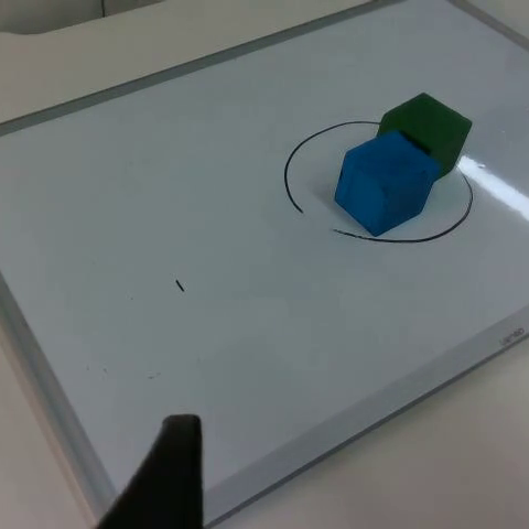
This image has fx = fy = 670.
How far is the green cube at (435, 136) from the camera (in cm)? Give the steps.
Physical size: about 6.1 cm
Opposite edges: (396, 107), (459, 154)
Size in pixels = sqrt((459 - 396)^2 + (154 - 107)^2) = 79 px
Distance from the camera = focal length * physical size / size in pixels = 670 * 6.1 / 79 = 51.7 cm
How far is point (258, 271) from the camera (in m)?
0.490
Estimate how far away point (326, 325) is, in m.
0.460
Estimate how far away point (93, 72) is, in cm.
65.7
